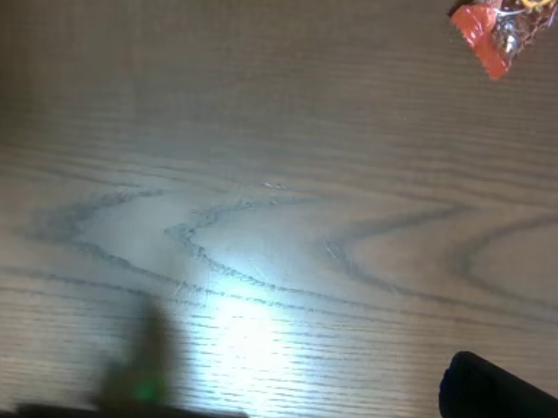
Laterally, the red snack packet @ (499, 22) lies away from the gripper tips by 7.2 in right.
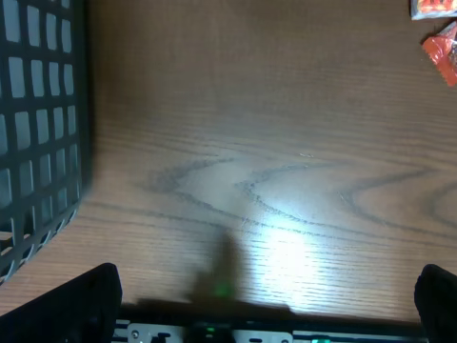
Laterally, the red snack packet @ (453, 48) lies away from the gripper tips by 7.2 in right.
